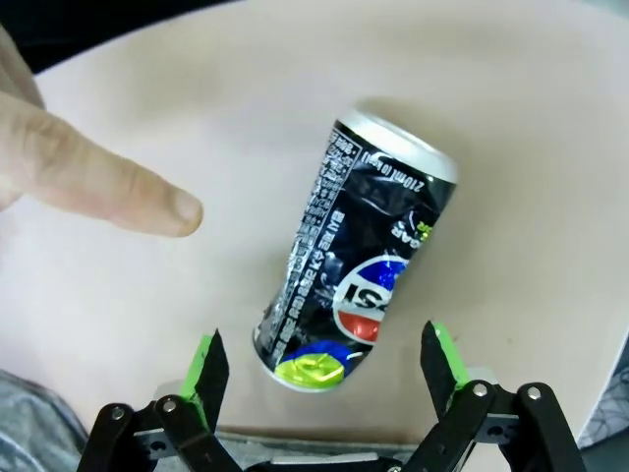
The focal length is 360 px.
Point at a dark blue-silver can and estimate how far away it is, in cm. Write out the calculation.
Location: (364, 256)
Edges: (296, 234), (395, 283)
Size in the image = sqrt((395 - 296)^2 + (283 - 234)^2) = 110 px
Real size ≈ 4.2 cm
Depth = focal length * real size / size in the image = 360 * 4.2 / 110 = 13.7 cm
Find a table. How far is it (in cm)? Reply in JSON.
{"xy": [550, 138], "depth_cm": 13.8}
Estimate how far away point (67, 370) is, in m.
0.263
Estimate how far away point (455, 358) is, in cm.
10.8
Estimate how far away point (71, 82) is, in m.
0.163
